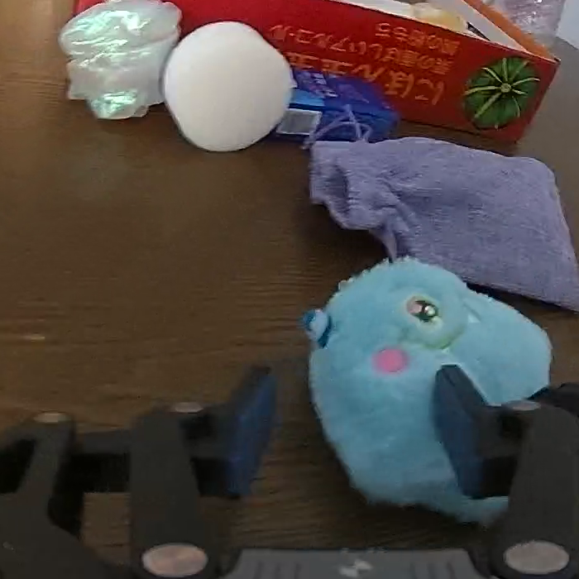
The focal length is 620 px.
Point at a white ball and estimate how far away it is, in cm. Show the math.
Location: (225, 88)
Opposite edges: (178, 128), (271, 46)
Size in the image = √((271 − 178)² + (128 − 46)²) = 124 px
True size ≈ 6.0 cm
Depth = focal length × true size ÷ size in the image = 620 × 6.0 ÷ 124 = 30.0 cm
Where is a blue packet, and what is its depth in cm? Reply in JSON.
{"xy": [338, 107], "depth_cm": 33.5}
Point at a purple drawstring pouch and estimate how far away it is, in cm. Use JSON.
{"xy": [444, 212], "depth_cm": 27.3}
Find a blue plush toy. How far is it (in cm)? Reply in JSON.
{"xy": [413, 376], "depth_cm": 16.3}
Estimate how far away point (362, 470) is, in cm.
15.6
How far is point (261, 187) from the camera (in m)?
0.29
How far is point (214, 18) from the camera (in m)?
0.33
